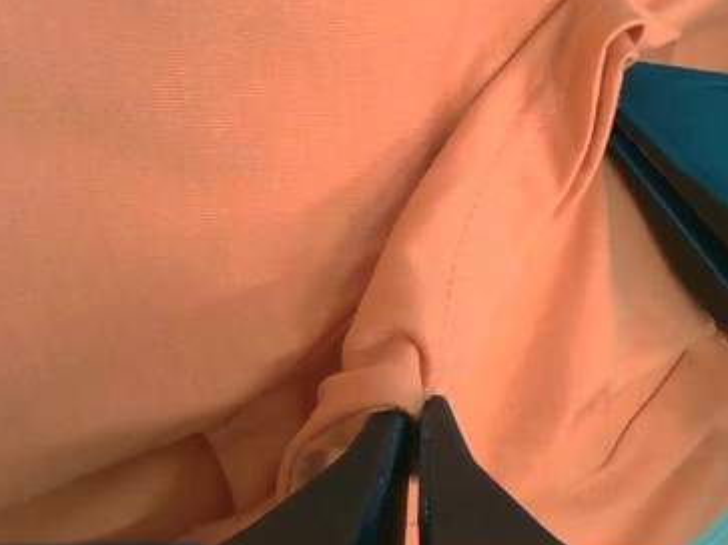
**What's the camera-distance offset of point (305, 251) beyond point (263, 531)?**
7.2 cm

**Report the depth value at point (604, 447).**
21.9 cm

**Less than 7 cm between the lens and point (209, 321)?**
no

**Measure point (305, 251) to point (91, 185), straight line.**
4.2 cm

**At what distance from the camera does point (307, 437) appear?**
15.0 cm

